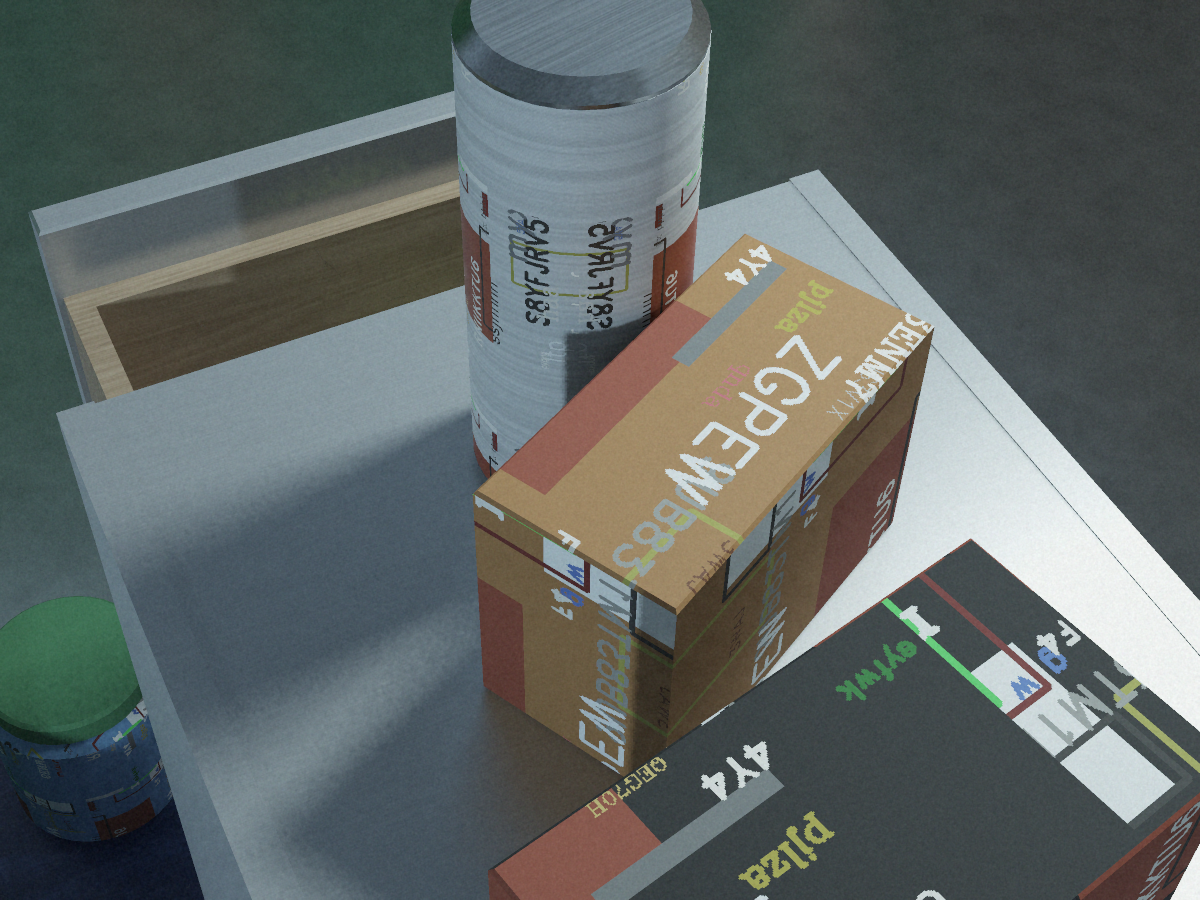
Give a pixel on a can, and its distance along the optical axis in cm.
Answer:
(571,192), 36.8 cm

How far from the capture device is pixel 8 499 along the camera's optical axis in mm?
2257

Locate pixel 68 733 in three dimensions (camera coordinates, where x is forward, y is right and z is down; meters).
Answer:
(0.846, -0.248, 0.132)

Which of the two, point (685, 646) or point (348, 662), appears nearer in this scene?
point (685, 646)

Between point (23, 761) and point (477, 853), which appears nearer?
point (477, 853)

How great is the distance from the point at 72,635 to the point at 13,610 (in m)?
1.34

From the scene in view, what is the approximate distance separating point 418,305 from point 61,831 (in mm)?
516

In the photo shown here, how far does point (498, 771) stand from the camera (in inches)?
15.85

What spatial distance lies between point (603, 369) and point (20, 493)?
2.01 metres

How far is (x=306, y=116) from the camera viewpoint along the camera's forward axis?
2.77 m

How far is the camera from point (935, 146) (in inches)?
108.23

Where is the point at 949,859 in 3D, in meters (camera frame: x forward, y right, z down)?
(0.304, 0.059, 0.069)

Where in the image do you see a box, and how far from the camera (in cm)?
(695, 503), 36.4 cm

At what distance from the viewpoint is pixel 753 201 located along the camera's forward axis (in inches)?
20.97

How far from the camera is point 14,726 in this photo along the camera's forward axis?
2.777 ft

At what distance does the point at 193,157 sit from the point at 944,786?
253.0 cm

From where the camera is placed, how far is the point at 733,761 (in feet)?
1.04

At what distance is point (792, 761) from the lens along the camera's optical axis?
0.32m

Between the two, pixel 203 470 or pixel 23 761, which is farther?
pixel 23 761
